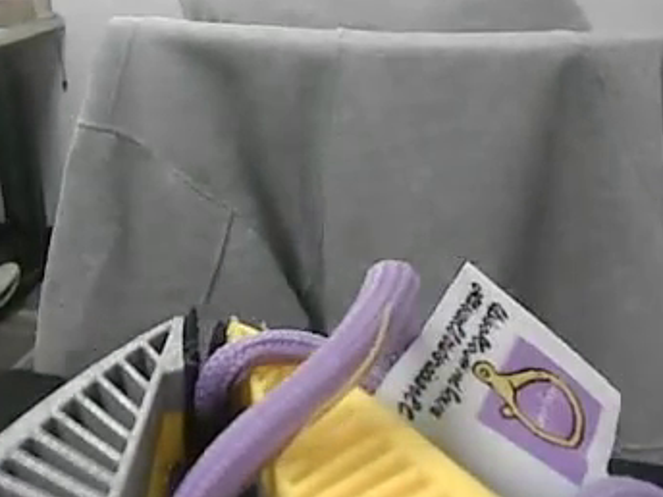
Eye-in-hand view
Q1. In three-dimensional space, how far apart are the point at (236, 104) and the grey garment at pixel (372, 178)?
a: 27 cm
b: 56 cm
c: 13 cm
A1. c: 13 cm

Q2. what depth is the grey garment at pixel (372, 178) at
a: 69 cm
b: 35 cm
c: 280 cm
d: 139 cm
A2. a: 69 cm

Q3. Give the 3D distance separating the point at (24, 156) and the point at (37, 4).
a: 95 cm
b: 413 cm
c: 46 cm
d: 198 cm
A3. c: 46 cm

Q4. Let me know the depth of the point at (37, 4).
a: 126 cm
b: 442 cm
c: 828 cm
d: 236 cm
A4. d: 236 cm

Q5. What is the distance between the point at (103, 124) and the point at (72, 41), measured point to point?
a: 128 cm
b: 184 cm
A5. b: 184 cm

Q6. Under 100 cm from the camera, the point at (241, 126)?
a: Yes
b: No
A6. a: Yes

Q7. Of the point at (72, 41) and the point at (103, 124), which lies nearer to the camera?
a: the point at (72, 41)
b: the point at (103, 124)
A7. b: the point at (103, 124)

